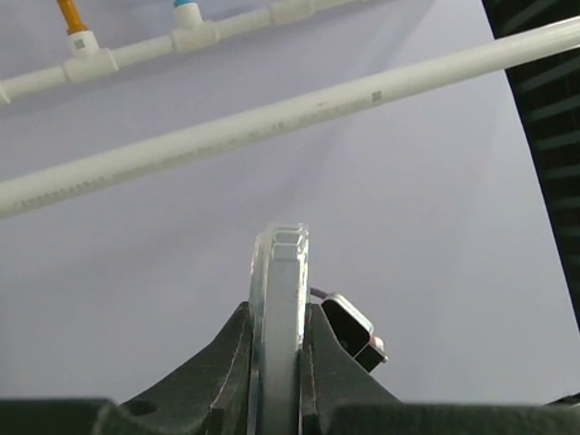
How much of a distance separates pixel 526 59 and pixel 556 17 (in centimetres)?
223.8

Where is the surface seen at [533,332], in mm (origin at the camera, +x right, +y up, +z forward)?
(423, -199, 830)

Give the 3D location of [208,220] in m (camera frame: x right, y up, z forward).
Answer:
(-0.126, -0.005, 0.773)

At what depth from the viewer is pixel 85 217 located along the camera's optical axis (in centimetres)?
75.3

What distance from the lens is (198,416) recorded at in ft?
0.22

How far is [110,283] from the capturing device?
753 millimetres

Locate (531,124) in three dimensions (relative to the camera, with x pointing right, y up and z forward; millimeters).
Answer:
(1290, 497, 2629)

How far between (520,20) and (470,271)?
6.884 ft

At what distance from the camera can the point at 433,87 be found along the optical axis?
1.347 ft

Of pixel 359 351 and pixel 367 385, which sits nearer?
pixel 367 385

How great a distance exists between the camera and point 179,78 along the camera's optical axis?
0.78m

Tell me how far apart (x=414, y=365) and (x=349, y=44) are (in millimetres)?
533

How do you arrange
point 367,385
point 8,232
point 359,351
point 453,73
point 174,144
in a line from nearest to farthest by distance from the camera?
1. point 367,385
2. point 359,351
3. point 174,144
4. point 453,73
5. point 8,232

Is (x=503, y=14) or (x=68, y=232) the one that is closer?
(x=68, y=232)

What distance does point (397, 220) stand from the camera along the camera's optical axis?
2.652ft

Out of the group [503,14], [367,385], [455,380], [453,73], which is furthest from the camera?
[503,14]

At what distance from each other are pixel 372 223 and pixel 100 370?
0.48 m

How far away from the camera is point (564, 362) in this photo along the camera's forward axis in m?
0.84

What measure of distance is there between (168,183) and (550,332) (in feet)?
2.27

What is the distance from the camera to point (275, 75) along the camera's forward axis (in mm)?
794

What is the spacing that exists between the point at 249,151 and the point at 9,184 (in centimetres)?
46.7

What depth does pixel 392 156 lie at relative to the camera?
0.81 m

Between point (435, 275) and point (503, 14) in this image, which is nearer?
point (435, 275)
